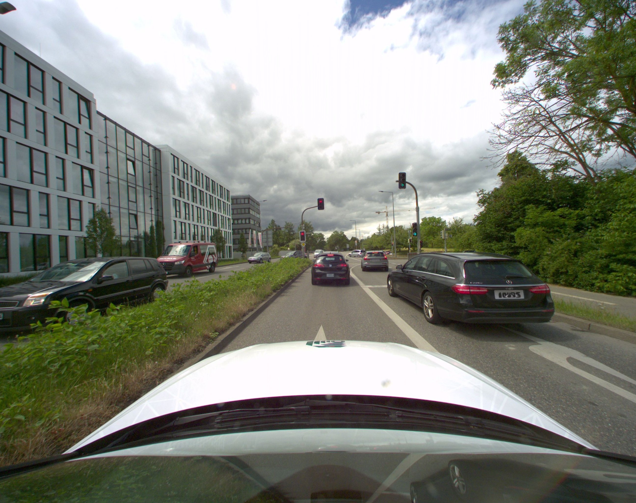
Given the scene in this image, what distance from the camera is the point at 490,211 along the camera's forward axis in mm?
15768

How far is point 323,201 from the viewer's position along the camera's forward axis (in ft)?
78.3

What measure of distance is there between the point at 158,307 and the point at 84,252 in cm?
2742

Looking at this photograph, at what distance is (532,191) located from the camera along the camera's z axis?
13.8 m

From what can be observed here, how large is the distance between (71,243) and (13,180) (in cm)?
613

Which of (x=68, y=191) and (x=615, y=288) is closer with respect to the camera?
(x=615, y=288)

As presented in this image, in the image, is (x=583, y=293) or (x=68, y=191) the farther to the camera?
(x=68, y=191)

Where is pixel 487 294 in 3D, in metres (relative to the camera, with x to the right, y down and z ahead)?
(2.63, 0.69, 3.79)

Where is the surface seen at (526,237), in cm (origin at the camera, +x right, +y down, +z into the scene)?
(929, -55, 1081)

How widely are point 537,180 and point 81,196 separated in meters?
37.1

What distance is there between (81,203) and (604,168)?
4017 centimetres

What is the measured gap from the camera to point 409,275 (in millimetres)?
6236

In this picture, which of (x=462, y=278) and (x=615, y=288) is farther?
(x=615, y=288)

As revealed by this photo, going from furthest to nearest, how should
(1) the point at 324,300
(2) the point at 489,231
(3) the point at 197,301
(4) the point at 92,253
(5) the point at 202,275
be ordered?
(4) the point at 92,253 > (5) the point at 202,275 > (2) the point at 489,231 > (1) the point at 324,300 > (3) the point at 197,301

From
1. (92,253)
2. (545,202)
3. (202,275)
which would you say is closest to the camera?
(545,202)

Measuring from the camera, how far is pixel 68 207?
22146 millimetres

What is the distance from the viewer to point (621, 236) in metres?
9.06

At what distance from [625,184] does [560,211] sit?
3666 millimetres

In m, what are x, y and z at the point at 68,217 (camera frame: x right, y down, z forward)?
(-23.76, -3.00, 22.30)

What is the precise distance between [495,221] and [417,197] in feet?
17.6

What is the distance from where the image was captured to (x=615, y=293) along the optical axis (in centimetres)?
839

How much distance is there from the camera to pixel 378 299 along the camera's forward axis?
737cm

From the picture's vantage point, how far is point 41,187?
2010cm
